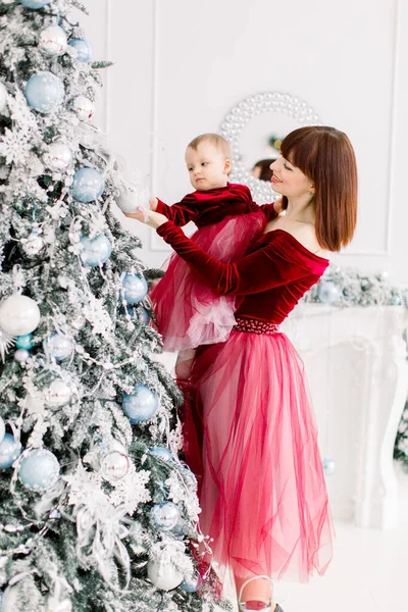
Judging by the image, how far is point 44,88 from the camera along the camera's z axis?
49.5 inches

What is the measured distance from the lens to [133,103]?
3.09 meters

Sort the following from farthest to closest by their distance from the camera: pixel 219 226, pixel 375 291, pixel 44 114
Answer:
1. pixel 375 291
2. pixel 219 226
3. pixel 44 114

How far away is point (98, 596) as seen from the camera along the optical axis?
1.38m

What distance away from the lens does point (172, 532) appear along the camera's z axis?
155 centimetres

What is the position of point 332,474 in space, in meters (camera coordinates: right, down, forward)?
(0.63, 0.83, 3.07)

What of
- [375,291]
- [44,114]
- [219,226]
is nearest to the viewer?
[44,114]

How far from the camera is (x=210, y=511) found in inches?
70.2

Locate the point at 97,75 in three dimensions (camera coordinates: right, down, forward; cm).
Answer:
(-24, -52, 142)

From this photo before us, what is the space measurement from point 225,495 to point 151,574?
33 cm

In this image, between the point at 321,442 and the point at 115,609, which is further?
the point at 321,442

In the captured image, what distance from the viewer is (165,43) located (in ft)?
10.1

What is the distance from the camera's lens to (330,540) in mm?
1901

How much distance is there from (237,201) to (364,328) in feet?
4.74

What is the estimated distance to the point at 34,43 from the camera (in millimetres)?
1279

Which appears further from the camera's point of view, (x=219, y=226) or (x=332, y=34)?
(x=332, y=34)

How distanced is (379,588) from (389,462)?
0.77 metres

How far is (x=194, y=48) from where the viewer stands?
3098 mm

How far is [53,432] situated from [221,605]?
0.70m

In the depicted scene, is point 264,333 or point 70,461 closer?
point 70,461

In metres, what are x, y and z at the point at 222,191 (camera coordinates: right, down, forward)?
(0.06, -0.33, 1.82)

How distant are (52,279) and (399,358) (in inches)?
83.5

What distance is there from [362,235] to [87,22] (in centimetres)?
174
